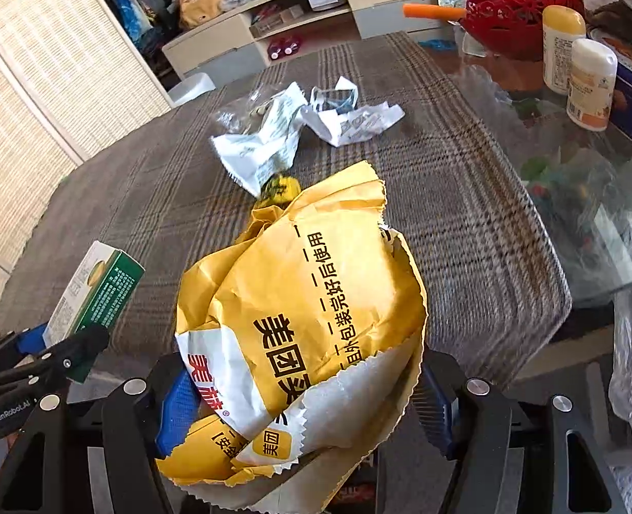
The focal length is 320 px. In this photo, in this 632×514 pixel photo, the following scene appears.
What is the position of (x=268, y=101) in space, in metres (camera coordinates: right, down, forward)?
(-0.052, -0.173, 0.317)

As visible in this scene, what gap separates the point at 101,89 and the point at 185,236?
1.061 meters

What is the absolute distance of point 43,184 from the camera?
2.457 ft

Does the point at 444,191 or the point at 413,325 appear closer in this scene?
the point at 413,325

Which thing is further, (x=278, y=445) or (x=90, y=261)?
(x=90, y=261)

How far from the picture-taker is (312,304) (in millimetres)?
90

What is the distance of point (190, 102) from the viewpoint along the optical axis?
57.1 centimetres

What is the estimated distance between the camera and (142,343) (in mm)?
239

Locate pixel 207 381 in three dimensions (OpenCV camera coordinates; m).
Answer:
(-0.032, 0.038, 0.086)

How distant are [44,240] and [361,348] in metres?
0.743

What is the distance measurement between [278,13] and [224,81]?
0.481 metres

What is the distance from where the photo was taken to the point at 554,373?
39.7 cm

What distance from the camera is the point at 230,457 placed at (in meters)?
0.086

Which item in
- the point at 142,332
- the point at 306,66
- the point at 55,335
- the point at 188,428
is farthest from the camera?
the point at 306,66

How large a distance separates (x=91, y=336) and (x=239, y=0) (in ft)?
5.324

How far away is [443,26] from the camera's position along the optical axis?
1130 mm

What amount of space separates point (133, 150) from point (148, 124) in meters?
0.117

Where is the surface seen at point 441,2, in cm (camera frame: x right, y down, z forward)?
(59.7, -115.9, 100.9)

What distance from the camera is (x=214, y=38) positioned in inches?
49.57

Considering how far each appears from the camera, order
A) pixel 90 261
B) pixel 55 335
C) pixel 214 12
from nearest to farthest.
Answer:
pixel 55 335 → pixel 90 261 → pixel 214 12

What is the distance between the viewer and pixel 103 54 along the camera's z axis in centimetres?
81.1

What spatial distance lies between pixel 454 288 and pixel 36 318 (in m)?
0.546
